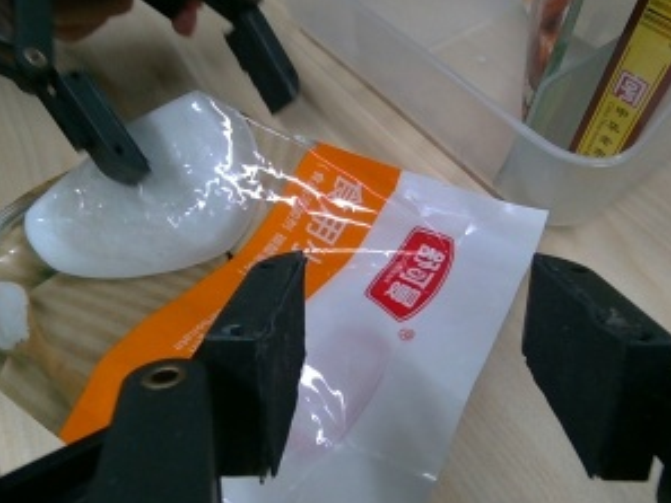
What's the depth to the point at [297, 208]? Approximately 7.4 inches.
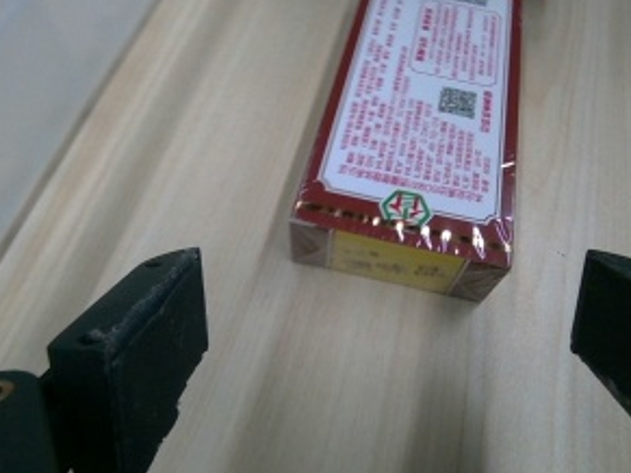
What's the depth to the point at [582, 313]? Approximately 3.6 inches.
